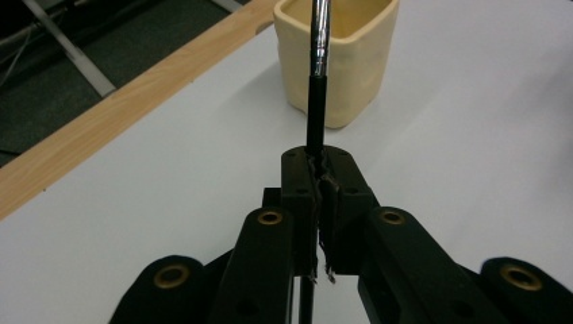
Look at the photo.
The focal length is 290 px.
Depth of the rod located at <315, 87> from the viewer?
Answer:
10.0cm or so.
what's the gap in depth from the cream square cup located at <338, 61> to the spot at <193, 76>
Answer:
17.9cm, approximately.
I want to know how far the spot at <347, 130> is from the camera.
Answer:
Looks like 30.5cm.
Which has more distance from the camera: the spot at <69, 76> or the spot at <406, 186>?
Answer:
The spot at <69, 76> lies farther out.
